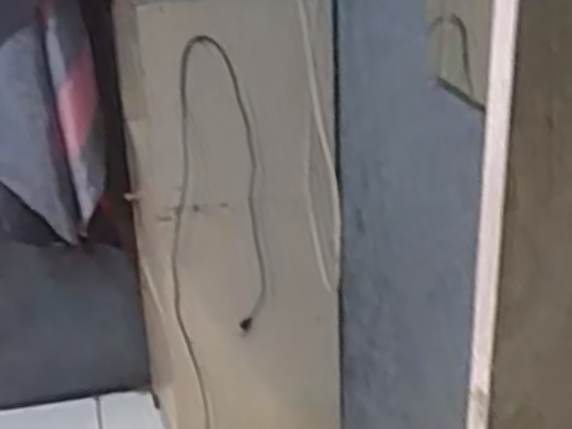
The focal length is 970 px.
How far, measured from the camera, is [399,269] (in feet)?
4.714

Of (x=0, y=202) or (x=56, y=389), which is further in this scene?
(x=56, y=389)

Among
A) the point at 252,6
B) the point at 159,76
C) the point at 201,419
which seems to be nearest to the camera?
the point at 252,6

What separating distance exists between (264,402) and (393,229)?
0.436 metres

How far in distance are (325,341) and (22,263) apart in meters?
0.595

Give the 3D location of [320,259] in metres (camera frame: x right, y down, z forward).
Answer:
(0.058, 0.075, 1.608)

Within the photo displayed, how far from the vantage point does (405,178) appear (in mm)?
1420

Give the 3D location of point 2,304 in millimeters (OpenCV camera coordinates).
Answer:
(-550, 175, 1862)

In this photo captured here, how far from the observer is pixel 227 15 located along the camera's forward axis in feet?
4.618

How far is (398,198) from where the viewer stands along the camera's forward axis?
4.691 feet

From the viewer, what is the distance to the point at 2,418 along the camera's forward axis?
2.014 meters

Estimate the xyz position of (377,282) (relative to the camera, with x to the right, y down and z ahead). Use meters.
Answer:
(0.138, 0.104, 1.468)

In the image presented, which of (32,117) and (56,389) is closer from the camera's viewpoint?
(32,117)

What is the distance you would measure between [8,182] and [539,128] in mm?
1467

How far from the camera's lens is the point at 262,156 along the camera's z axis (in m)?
1.582

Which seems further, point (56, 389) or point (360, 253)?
point (56, 389)

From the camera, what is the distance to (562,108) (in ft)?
0.859

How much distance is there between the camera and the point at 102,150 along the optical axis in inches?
68.95

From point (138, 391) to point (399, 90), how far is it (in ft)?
3.319

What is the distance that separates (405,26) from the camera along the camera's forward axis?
53.83 inches

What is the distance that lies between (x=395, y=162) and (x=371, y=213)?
98 mm

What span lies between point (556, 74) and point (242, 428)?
1.494 meters

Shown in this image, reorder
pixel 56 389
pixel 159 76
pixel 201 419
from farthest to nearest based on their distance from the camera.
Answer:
1. pixel 56 389
2. pixel 201 419
3. pixel 159 76
